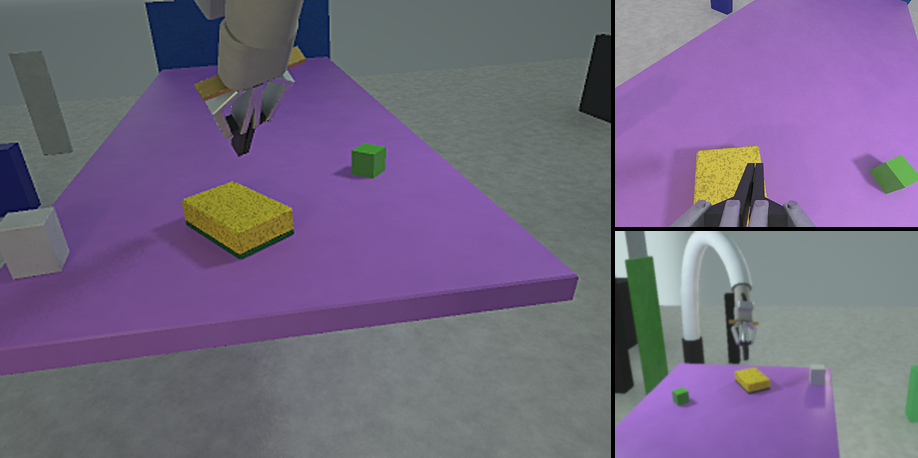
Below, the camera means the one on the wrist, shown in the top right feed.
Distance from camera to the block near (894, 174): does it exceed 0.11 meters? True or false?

True

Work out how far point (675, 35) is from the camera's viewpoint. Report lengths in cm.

From the lens, point (675, 35) is about 161.1 centimeters away.

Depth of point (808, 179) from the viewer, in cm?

In camera coordinates, point (808, 179) has a depth of 23.7 centimeters.

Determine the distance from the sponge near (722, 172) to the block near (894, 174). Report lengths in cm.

The direct distance between the sponge near (722, 172) and the block near (894, 174) works out to 21.8 centimeters.

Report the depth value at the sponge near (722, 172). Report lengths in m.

From the viewpoint of this photo, the sponge near (722, 172) is 0.191 meters away.

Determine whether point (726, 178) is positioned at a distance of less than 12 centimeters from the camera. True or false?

False

